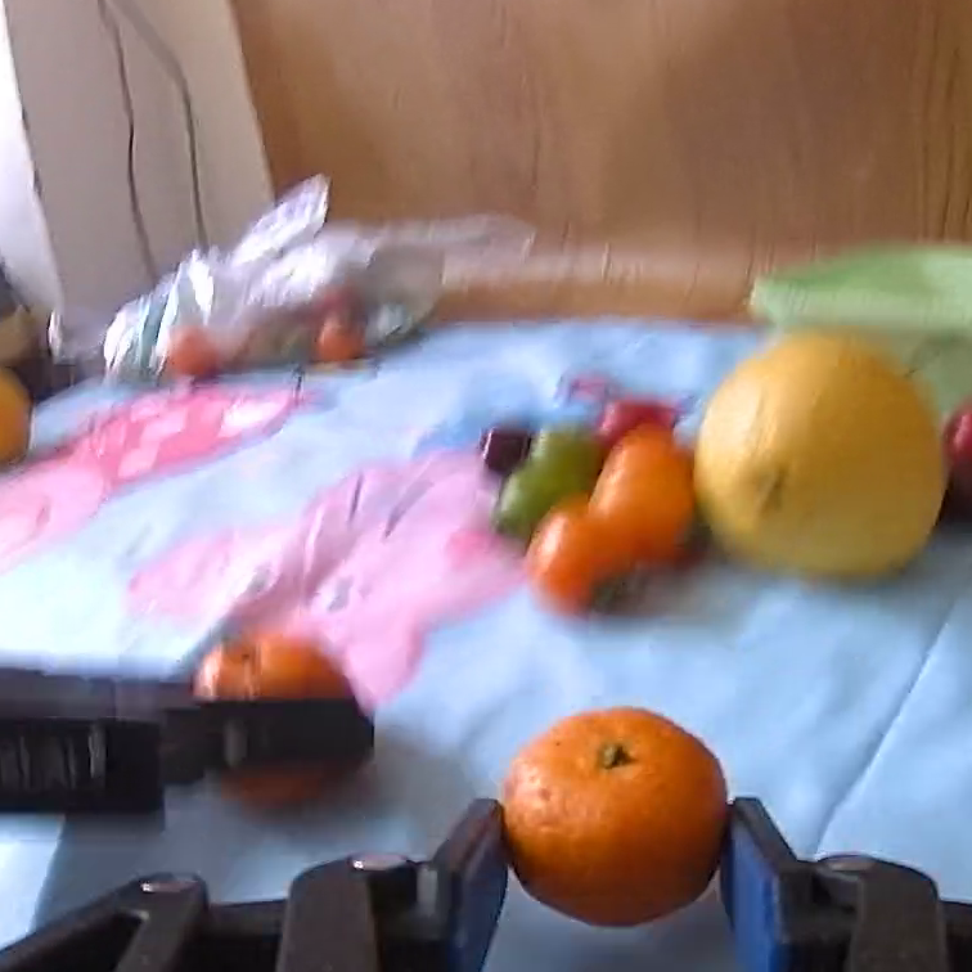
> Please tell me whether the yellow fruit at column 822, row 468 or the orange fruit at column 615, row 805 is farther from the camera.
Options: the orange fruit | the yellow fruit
the yellow fruit
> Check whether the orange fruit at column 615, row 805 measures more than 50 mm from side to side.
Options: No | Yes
No
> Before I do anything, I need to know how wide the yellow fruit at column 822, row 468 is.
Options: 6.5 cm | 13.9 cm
6.5 cm
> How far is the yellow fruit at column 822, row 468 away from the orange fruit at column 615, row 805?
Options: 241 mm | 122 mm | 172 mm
122 mm
